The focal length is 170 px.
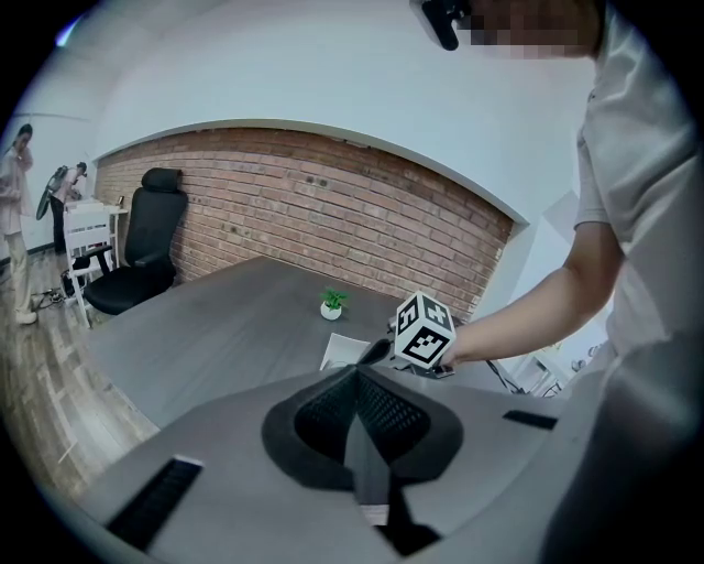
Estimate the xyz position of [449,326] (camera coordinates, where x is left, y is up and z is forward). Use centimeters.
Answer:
(-13.9, -6.3, 21.4)

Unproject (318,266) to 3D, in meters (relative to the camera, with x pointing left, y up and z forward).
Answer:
(0.180, 0.088, 0.865)

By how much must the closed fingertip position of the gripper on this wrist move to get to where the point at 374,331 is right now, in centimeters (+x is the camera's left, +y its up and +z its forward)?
(-6.3, -10.3, 41.1)

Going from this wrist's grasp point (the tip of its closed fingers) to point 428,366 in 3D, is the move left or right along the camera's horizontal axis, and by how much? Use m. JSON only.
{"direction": "right", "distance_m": 0.105}

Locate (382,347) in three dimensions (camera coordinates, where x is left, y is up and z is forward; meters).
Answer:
(-0.057, -0.124, 0.303)

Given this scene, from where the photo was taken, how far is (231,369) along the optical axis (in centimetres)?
24.0

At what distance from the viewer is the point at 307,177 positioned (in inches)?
28.77

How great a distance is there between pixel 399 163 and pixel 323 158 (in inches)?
14.57

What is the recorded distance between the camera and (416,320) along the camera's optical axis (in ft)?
0.69

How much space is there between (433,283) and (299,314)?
0.72m

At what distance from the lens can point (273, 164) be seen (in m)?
0.71

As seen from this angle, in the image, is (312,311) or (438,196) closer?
(312,311)

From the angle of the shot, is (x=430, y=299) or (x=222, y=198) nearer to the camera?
(x=430, y=299)

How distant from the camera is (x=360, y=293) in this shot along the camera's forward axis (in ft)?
2.58

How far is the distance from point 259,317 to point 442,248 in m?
0.87

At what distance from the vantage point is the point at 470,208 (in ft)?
2.37

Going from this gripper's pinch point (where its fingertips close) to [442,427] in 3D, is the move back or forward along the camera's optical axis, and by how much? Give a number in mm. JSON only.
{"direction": "back", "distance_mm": 64}

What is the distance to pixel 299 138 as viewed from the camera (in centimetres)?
66.5

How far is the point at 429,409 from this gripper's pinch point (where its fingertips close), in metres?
0.06

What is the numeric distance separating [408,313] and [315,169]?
816mm

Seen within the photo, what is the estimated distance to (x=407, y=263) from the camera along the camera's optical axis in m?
0.83

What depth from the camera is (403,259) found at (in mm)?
830

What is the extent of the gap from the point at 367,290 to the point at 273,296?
1.600ft

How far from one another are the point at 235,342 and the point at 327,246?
0.63 meters

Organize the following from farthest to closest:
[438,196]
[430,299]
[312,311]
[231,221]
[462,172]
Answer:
[231,221]
[438,196]
[462,172]
[312,311]
[430,299]

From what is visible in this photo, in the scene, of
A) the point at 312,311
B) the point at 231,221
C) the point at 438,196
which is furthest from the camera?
the point at 231,221
